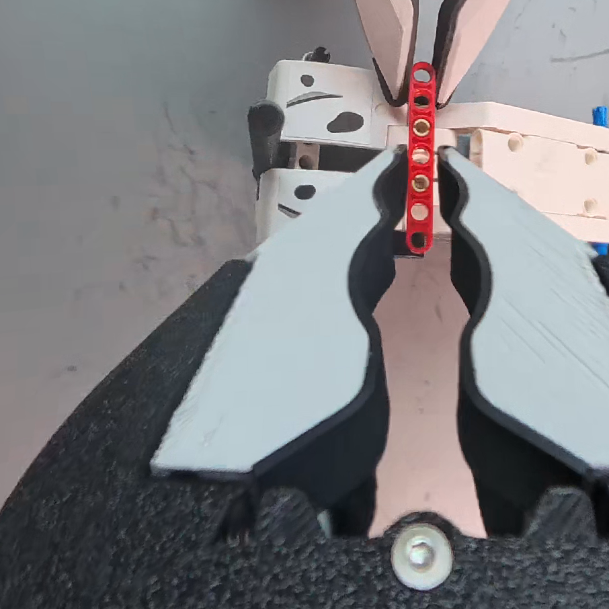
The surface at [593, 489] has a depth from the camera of 6 centimetres.
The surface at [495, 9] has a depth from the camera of 13 centimetres.
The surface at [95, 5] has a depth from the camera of 21 centimetres.
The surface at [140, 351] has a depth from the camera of 9 centimetres.
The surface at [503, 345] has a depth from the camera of 8 centimetres.
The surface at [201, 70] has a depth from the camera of 22 centimetres.
